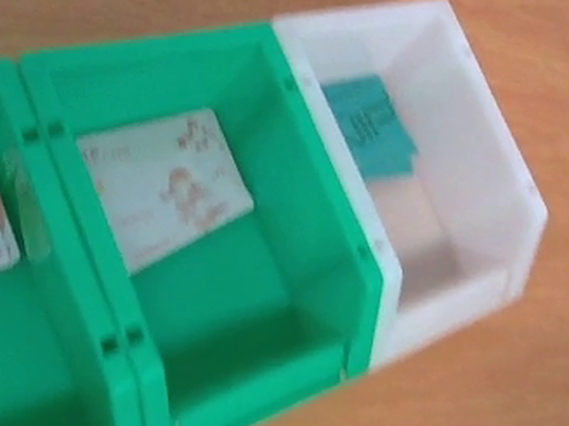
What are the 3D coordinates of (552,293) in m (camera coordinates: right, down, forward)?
(0.188, 0.056, 0.459)

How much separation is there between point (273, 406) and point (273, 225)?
100mm

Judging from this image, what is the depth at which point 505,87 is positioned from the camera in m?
0.510

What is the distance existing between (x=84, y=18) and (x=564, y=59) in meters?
0.377

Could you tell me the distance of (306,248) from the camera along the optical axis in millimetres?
352

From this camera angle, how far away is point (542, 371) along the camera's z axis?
433 millimetres

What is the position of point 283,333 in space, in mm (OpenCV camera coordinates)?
(0, 66, 369)

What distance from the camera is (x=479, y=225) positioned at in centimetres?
40.8

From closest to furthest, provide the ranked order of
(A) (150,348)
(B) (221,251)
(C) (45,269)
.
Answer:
(A) (150,348)
(C) (45,269)
(B) (221,251)

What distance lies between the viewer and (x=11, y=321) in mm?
321

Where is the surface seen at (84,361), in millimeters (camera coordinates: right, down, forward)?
(-82, 61, 284)

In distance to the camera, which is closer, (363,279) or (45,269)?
(45,269)

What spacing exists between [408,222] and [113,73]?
0.669ft

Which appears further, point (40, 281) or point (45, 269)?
point (40, 281)

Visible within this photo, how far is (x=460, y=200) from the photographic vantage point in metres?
0.418

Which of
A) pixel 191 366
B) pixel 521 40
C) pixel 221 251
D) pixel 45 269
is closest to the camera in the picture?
pixel 45 269

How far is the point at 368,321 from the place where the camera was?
32.7cm

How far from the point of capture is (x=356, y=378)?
1.252 ft

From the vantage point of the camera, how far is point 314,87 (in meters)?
0.336

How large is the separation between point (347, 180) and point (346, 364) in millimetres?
92

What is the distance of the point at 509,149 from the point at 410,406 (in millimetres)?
159

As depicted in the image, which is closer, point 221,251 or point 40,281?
point 40,281

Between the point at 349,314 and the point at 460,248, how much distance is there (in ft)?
0.416
